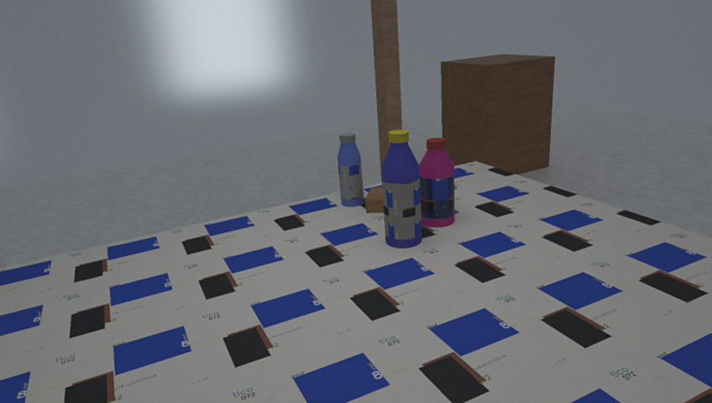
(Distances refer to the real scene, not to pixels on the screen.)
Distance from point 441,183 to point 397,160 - 11.4cm
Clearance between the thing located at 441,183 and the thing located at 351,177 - 13.7cm
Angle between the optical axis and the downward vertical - 70 deg
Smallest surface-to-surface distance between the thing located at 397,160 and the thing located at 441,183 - 3.8cm
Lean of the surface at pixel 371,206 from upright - 0 deg
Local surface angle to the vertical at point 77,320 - 90 deg
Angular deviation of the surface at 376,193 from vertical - 90 deg
